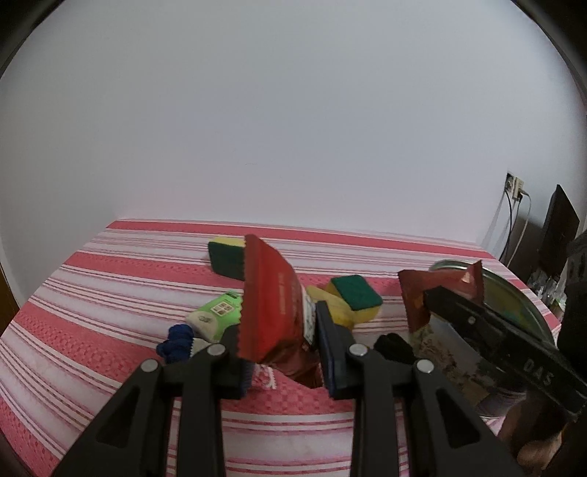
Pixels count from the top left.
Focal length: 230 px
Tell me how far it is between the spot at (322, 189) and the spot at (382, 197). (in inches) Digits only.
Answer: 6.1
Determine whether the spot at (322, 189) is located at a distance greater than 40in from the camera. (Y/N)
Answer: N.
Depth check: which is nearer the camera, the spot at (204, 288) or the spot at (206, 93)?
Answer: spot at (204, 288)
From the camera, how far is the spot at (394, 195)? (in inches) Digits only.
Answer: 19.7
